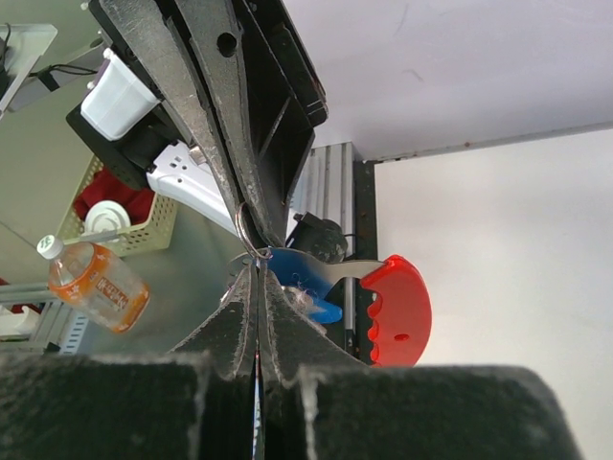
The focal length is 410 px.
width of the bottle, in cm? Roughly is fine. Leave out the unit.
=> 9
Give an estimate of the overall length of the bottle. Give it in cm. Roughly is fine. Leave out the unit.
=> 19
